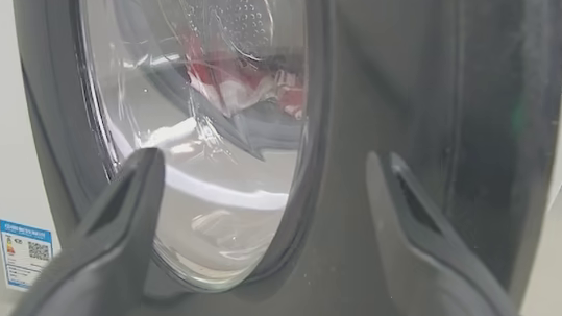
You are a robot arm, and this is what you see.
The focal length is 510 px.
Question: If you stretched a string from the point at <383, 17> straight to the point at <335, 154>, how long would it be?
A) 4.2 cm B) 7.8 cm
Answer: A

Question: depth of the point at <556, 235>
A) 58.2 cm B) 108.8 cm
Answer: B

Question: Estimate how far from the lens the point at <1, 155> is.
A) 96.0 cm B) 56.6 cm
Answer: B

